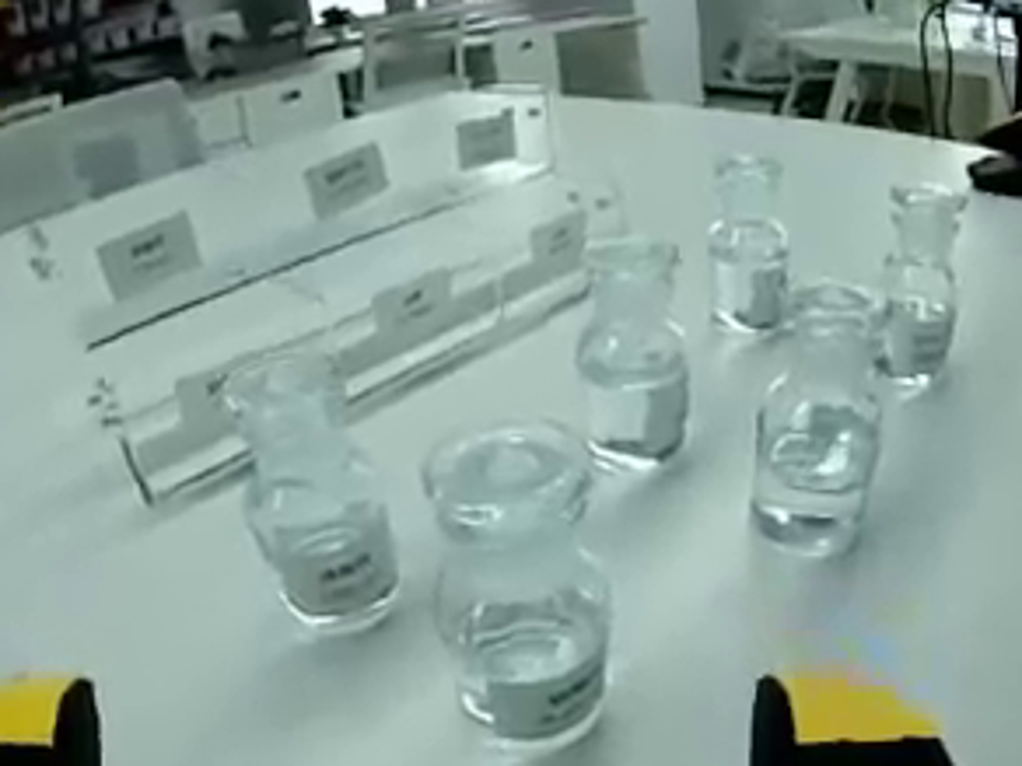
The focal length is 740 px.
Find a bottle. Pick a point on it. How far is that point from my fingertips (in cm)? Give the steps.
Where the fingertips would meet: pixel (410, 614), depth: about 12.4 cm
Bottle: pixel (519, 603), depth: about 16.6 cm
Forward = object depth - fingertip depth = 16.6 - 12.4 = 4.2 cm
Right of the fingertips: about 2.5 cm
Down from the fingertips: about 1.4 cm
Distance = sqrt(forward^2 + right^2 + down^2) = sqrt(4.2^2 + 2.5^2 + 1.4^2) = 5.1 cm
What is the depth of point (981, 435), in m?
0.26
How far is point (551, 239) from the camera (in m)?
0.44
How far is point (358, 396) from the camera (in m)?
0.38
